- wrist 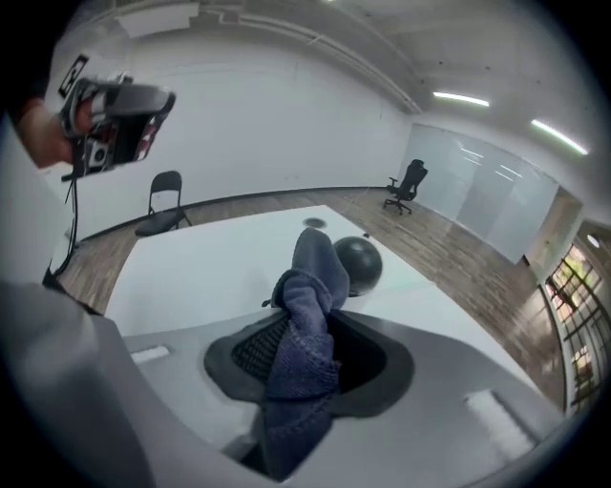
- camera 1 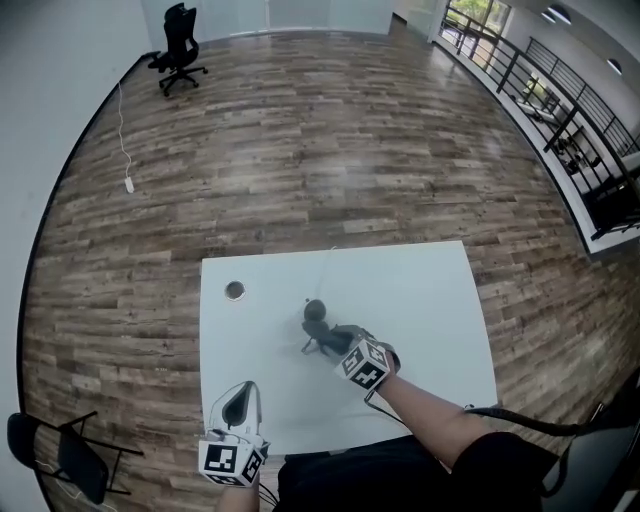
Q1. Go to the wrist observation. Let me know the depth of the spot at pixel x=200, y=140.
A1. Close to 1.58 metres.

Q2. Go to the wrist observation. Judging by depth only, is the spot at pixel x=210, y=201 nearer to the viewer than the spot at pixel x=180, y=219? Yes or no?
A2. No.

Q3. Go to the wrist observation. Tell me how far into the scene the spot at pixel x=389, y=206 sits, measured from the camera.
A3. Its depth is about 2.83 metres.

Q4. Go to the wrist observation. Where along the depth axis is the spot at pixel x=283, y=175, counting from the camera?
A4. That's 2.53 metres.

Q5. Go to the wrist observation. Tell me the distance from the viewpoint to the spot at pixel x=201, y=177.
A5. It's about 1.89 metres away.

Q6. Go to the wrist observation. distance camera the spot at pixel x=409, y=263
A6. Depth: 1.42 metres.

